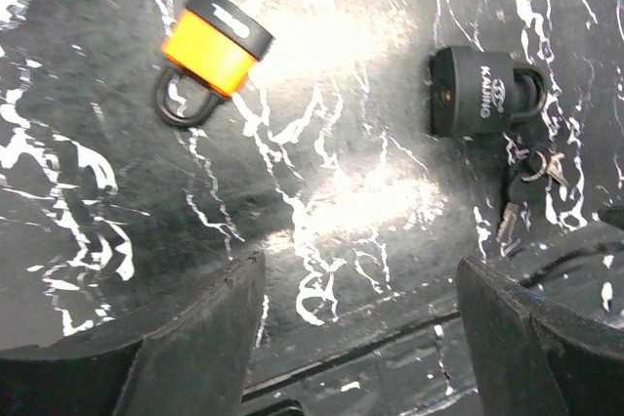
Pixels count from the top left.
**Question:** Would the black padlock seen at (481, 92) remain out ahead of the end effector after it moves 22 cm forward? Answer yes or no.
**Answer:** no

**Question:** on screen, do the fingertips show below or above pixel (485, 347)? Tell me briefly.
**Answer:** The fingertips appear above pixel (485, 347) in the camera image.

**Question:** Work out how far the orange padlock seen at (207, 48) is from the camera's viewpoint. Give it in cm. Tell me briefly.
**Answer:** The camera is separated from the orange padlock seen at (207, 48) by 21.9 cm.

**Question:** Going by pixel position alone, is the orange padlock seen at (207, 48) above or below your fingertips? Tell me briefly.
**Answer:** The orange padlock seen at (207, 48) appears above the fingertips in the frame.

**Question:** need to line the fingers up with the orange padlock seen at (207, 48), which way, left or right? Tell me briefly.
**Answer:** Relative to the gripper, the orange padlock seen at (207, 48) is on the left.

